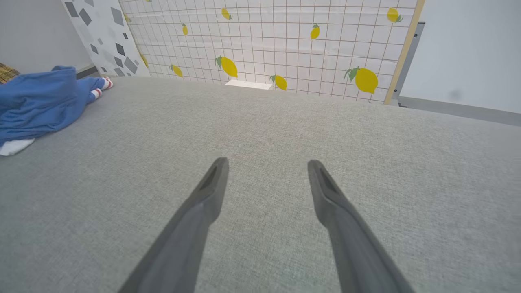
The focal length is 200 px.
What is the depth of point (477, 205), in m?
0.161
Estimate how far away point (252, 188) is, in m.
0.187
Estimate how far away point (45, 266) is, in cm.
14.8
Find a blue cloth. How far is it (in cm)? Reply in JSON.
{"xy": [46, 98], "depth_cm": 27.0}
